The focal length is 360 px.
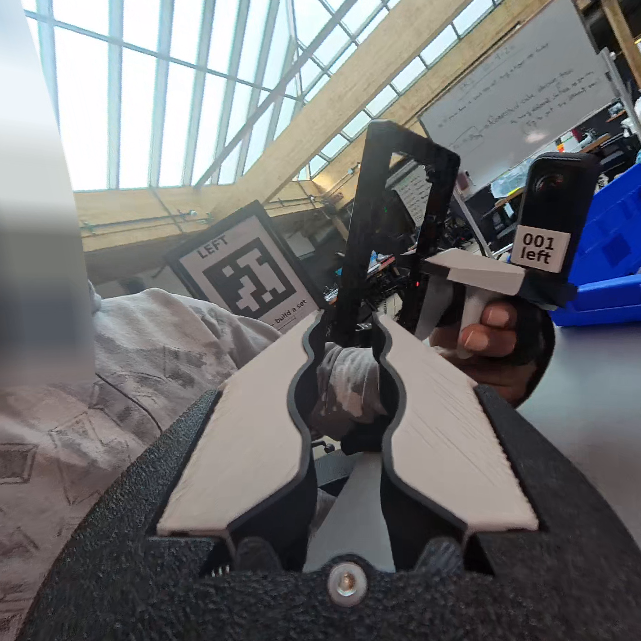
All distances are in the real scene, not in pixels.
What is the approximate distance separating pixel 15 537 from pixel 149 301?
0.252 metres

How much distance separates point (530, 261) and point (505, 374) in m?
0.098

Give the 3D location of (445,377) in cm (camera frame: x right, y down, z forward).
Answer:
(3.4, 1.6, 9.5)

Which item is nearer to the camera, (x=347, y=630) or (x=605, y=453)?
(x=347, y=630)

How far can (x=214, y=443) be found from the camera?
0.259 ft

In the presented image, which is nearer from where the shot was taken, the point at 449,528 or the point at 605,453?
the point at 449,528

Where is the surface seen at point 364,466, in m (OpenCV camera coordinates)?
(0.051, 0.164, 0.388)

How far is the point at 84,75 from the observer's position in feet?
17.039

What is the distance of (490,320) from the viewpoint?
20.5cm

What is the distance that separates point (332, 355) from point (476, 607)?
0.436m

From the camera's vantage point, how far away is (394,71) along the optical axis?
508.6 centimetres

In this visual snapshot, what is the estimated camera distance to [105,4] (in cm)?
503.1

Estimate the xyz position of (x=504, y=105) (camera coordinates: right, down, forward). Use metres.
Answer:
(1.076, -1.234, 2.126)

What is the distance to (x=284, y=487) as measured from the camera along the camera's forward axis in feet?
0.221

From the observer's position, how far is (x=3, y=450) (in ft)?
0.793

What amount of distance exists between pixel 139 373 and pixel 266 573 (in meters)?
0.320

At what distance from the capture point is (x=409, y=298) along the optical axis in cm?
20.3

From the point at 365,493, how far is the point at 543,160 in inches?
12.46

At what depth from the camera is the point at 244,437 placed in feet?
0.261

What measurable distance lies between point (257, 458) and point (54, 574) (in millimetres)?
35
